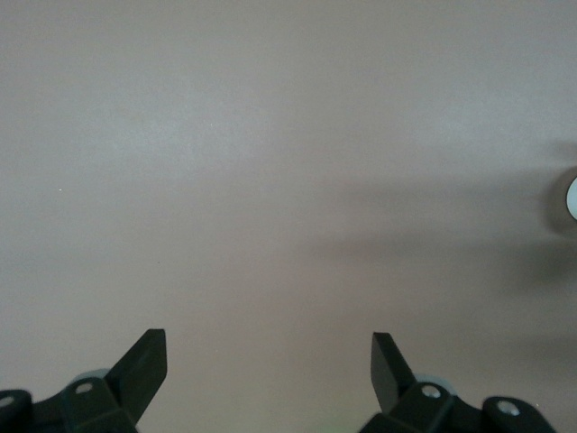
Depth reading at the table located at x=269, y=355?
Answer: Roughly 64.4 cm.
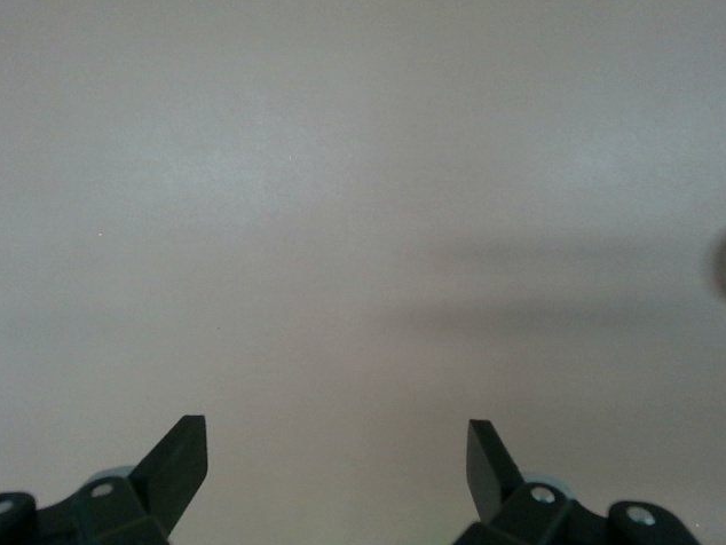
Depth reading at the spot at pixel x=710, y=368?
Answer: Roughly 60.6 cm.
